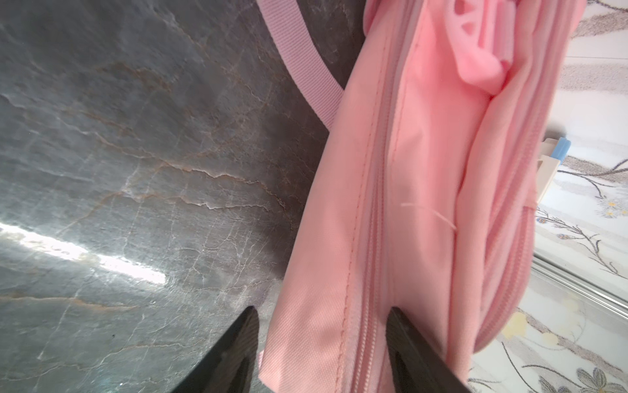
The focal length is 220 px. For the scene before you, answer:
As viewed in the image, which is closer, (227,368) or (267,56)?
(227,368)

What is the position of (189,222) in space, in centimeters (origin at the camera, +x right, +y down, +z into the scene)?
(-8.5, 1.7, 14.3)

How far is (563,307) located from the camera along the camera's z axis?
2.123ft

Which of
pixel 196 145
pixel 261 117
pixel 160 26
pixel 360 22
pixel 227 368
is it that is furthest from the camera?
pixel 360 22

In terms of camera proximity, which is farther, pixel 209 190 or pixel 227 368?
pixel 209 190

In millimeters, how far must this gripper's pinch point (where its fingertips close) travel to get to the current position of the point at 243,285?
135

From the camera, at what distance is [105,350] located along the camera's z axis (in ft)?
0.459

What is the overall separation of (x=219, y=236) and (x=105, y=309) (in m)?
0.071

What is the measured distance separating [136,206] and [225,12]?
0.347 ft

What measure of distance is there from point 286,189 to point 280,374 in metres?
0.124

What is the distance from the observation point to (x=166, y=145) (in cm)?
11.7

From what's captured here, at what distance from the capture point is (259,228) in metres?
0.191

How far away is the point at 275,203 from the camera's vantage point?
7.54 inches

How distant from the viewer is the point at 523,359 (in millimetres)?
623

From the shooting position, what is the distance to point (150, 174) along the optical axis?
0.385 feet

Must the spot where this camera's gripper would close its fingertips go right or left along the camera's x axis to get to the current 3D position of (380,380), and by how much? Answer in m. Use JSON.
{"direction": "right", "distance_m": 0.024}

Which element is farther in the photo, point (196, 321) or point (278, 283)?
point (278, 283)

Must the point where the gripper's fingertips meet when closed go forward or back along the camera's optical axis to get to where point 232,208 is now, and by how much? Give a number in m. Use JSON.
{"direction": "forward", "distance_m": 0.067}

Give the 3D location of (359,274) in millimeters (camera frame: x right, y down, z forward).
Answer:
(17, 32, 95)

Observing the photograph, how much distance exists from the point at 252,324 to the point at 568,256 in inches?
36.98

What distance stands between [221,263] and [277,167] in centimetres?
8.5

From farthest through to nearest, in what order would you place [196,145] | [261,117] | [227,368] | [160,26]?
[261,117] > [196,145] > [160,26] > [227,368]

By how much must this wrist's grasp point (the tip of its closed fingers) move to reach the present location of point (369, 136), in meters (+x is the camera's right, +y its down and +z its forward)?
(0.023, -0.076, 0.007)

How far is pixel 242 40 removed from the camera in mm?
121

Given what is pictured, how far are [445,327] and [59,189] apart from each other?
0.166 meters

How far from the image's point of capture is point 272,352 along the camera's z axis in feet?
0.331

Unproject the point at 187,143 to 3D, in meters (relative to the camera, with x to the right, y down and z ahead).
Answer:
(-0.074, -0.027, 0.124)
